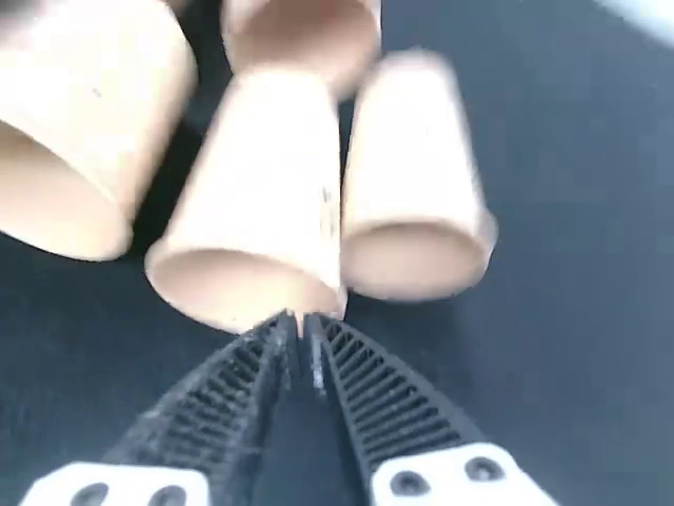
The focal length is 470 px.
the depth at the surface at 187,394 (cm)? About 9.6 cm from the camera.
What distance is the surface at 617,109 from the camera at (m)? Close to 0.405 m.
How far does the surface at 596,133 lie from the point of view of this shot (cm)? The depth is 38.7 cm.
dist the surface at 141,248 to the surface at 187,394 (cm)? Roughly 13.4 cm.
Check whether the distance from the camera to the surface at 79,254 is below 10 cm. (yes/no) no
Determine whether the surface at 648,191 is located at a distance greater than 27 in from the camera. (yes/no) no
